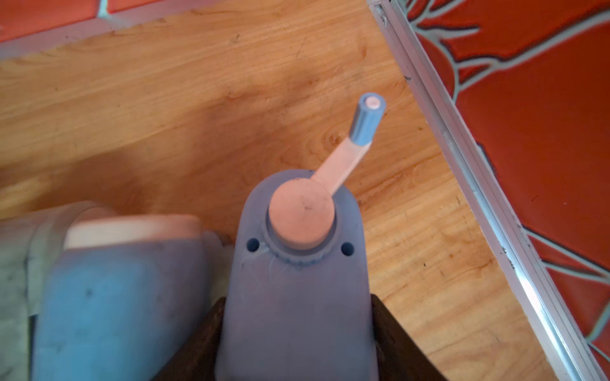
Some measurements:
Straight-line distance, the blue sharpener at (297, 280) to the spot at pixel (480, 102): 26.2cm.
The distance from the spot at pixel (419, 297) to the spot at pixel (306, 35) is 22.7cm.
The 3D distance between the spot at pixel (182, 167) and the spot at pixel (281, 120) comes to 8.6cm.
